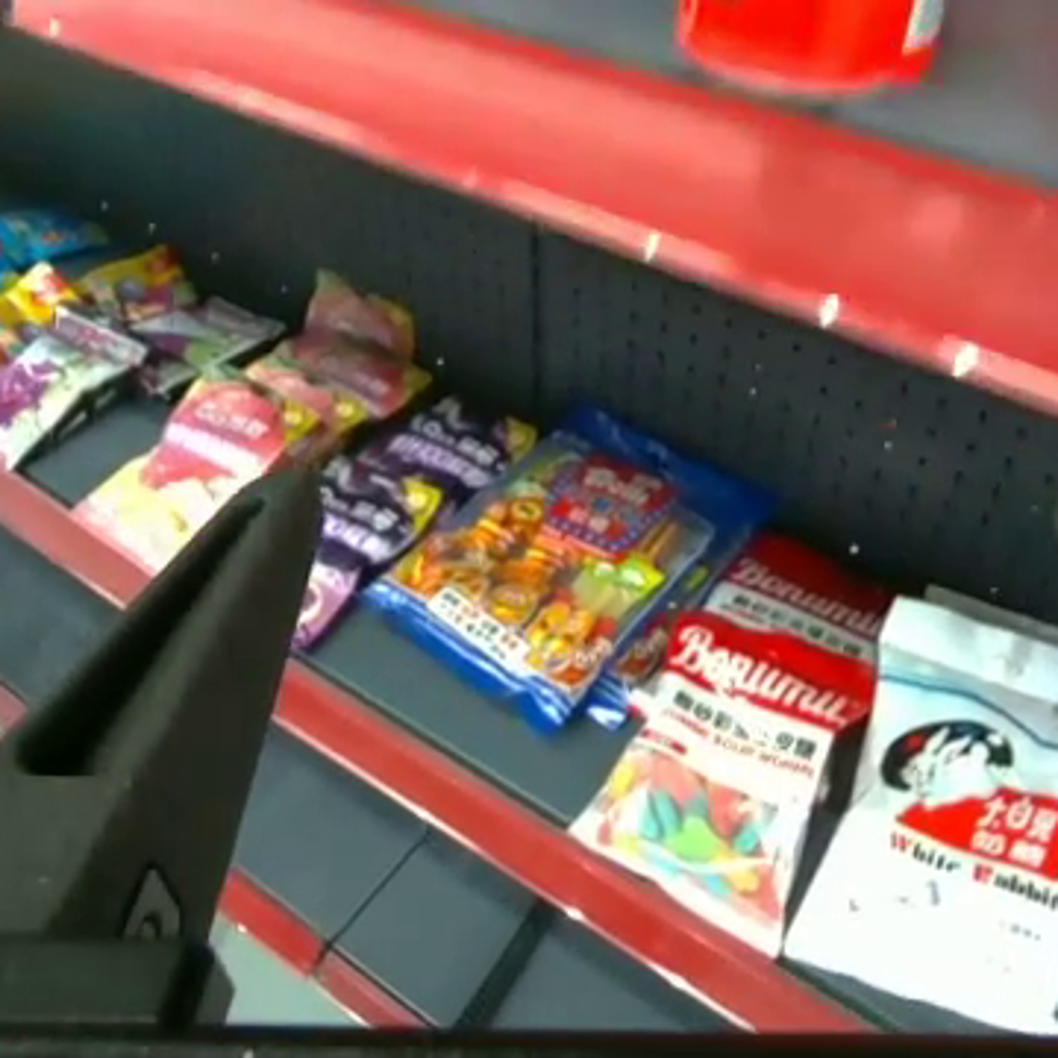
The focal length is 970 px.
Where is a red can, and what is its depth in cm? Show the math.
Location: (786, 45)
Edge pixels: (686, 48), (933, 48)
Size in the image = 933 − 686 = 247 px
Real size ≈ 5.7 cm
Depth = focal length × real size ÷ size in the image = 970 × 5.7 ÷ 247 = 22.4 cm
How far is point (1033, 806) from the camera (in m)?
0.509
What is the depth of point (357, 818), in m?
0.963
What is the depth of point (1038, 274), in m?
0.204
